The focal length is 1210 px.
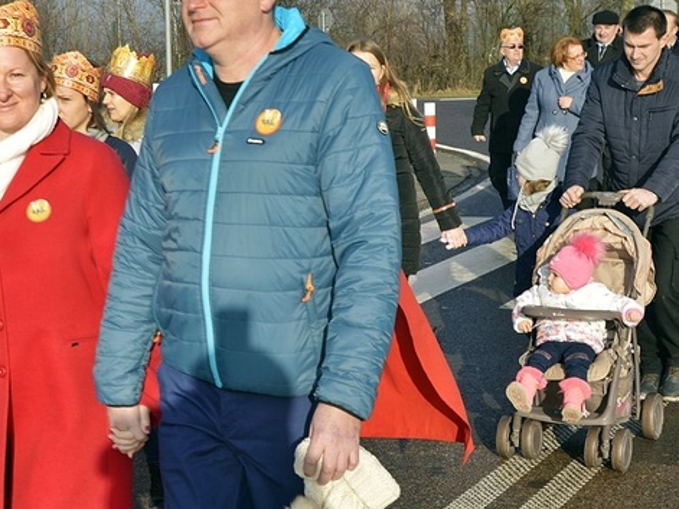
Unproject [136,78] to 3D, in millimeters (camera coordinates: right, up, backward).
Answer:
(-966, 838, -5818)

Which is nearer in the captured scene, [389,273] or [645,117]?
[389,273]

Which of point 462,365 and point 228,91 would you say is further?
point 462,365

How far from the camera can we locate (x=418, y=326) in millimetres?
2991

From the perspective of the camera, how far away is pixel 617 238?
18.4 ft

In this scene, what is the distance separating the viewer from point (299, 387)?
9.05 feet

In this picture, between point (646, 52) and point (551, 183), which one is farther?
point (551, 183)

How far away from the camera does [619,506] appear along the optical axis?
4.82m

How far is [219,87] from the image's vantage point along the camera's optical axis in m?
2.88

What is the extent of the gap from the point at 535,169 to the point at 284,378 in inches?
187

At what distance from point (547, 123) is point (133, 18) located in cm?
2712

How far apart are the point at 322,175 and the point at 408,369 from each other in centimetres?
60

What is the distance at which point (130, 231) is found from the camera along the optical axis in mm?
3025

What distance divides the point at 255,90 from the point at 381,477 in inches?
35.8

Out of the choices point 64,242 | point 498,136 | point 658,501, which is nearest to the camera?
point 64,242

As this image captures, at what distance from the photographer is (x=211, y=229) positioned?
2.76 m

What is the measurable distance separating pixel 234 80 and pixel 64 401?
39.7 inches

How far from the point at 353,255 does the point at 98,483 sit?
1120 millimetres

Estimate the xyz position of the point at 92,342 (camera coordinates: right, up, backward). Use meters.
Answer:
(-0.66, -0.23, -3.29)

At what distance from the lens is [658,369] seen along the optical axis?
20.8 feet

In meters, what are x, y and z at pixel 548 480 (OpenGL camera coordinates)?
(0.89, -0.96, -5.14)

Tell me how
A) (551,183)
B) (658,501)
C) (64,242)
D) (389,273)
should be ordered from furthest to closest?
(551,183)
(658,501)
(64,242)
(389,273)

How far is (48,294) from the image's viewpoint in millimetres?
3226
